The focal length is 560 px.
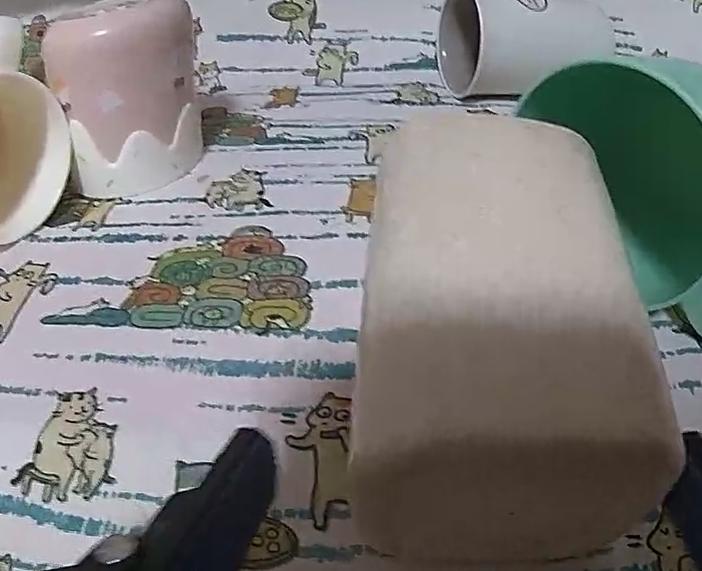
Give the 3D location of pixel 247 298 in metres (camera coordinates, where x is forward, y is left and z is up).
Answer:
(0.206, 0.039, -0.005)

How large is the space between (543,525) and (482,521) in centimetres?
1.4

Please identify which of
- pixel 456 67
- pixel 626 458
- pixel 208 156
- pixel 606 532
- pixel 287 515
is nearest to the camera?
pixel 626 458

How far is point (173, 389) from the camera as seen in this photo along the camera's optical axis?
17.3 centimetres

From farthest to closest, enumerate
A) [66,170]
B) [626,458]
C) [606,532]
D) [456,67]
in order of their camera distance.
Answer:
[456,67] > [66,170] > [606,532] > [626,458]

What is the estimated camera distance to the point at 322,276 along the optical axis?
0.214 metres

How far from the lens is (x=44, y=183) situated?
259 millimetres

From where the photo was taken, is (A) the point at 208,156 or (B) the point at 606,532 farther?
(A) the point at 208,156

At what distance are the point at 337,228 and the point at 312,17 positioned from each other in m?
0.252

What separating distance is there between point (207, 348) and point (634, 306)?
0.137 metres

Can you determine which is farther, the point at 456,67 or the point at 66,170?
the point at 456,67

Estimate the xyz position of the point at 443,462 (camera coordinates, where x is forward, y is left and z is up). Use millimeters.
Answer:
(87, -15, -29)

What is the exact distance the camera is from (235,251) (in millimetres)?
229

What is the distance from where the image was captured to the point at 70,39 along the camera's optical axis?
0.224m

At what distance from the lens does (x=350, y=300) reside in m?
0.203

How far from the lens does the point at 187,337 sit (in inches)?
7.50

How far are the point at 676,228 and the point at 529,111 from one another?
73mm

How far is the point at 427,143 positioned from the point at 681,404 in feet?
0.384

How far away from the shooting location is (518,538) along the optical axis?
0.107 metres

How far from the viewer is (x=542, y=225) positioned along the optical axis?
0.116 m

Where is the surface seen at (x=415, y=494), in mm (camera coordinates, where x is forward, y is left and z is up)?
(94, -11, -38)

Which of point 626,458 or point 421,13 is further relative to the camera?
point 421,13

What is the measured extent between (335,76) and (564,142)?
293 millimetres
